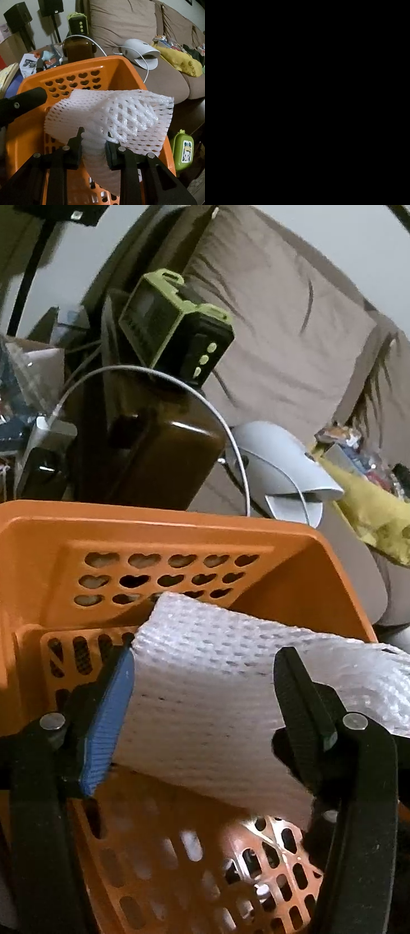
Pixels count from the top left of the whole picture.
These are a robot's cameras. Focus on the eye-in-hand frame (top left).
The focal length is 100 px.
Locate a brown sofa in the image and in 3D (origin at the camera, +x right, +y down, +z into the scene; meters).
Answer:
(167, 79), at (0.332, -0.119, 0.406)

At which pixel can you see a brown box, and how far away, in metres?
(78, 50), 0.227 metres

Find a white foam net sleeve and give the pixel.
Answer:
(111, 113)

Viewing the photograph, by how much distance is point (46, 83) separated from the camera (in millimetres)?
185

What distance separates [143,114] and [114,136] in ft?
0.113

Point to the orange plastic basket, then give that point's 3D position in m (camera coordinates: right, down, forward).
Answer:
[111, 63], at (0.020, -0.079, 0.186)

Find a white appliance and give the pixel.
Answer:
(140, 52)

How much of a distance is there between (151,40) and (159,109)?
2.350 ft

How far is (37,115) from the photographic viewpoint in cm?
18.8

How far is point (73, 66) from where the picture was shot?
0.172 metres

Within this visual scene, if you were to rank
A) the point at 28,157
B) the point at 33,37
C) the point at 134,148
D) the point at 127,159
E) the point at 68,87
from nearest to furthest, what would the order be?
1. the point at 127,159
2. the point at 134,148
3. the point at 28,157
4. the point at 68,87
5. the point at 33,37

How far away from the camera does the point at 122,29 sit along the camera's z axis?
47.7cm

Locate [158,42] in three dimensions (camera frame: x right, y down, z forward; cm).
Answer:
(40.6, -42.1, 50.3)

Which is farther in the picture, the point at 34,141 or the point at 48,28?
the point at 48,28

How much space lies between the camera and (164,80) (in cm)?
40.0

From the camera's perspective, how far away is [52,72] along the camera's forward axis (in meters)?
0.170

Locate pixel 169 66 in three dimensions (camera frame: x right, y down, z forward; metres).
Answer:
(0.415, -0.217, 0.460)

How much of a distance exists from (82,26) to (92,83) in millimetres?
199

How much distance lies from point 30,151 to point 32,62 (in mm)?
566

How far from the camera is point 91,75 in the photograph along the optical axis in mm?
196

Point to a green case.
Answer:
(182, 153)

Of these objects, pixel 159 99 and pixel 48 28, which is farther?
pixel 48 28

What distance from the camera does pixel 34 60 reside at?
466mm
